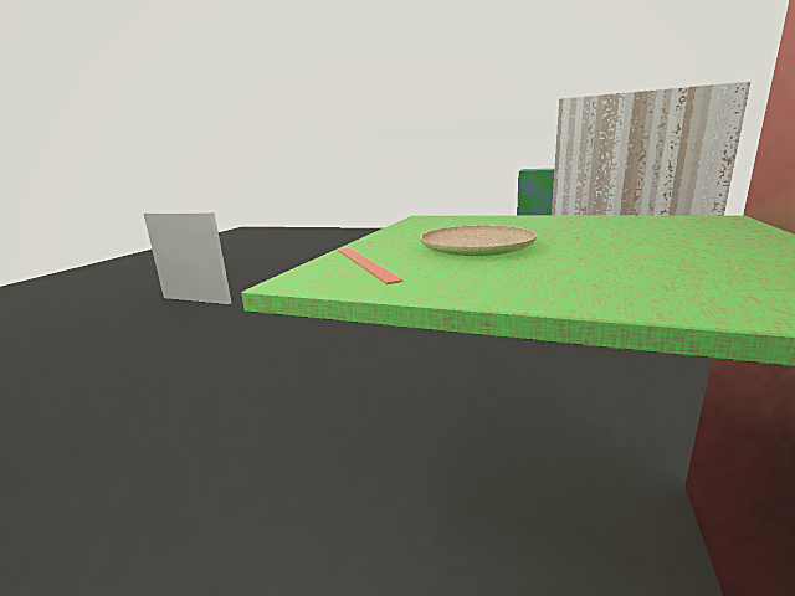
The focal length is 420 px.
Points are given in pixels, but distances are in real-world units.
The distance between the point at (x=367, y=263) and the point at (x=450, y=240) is 20.7 centimetres.
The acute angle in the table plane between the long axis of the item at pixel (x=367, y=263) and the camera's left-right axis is 67 degrees.
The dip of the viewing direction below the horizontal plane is 19 degrees.
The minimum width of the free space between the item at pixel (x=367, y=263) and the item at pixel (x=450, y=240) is 9.7 centimetres.
